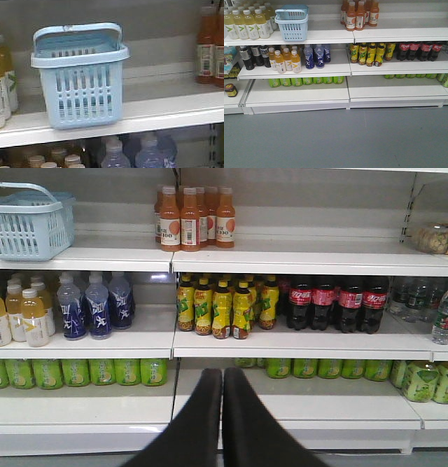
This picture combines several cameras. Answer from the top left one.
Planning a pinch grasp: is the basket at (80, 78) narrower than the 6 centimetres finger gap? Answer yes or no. no
